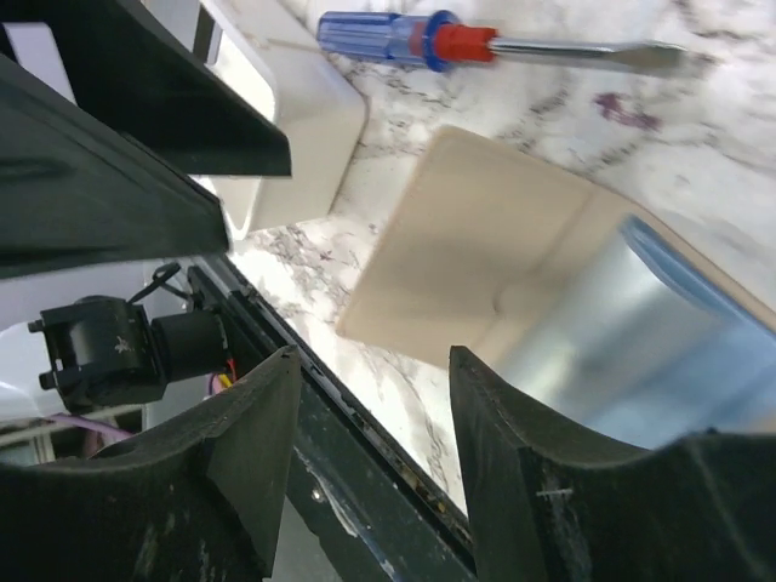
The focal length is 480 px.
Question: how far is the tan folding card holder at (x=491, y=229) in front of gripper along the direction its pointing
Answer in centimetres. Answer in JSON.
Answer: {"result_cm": 5.2}

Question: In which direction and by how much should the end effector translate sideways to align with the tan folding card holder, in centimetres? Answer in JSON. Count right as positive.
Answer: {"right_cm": 4.4}

